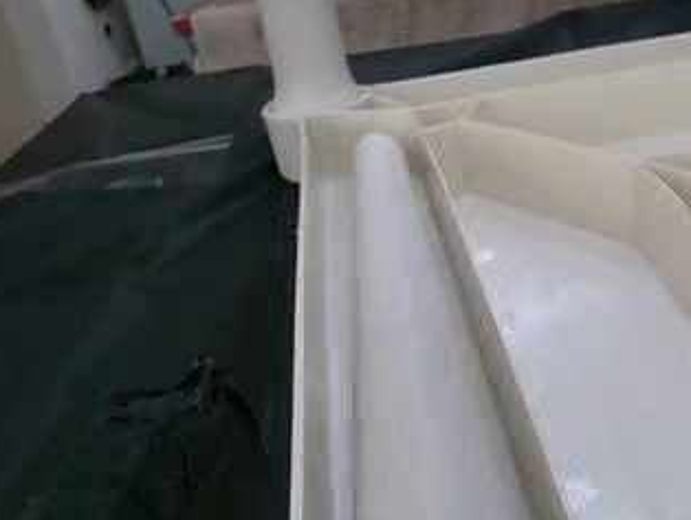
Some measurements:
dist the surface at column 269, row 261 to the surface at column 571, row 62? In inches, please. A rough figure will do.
7 inches

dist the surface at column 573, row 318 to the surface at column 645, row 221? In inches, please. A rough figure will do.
2 inches

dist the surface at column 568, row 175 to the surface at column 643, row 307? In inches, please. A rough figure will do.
3 inches

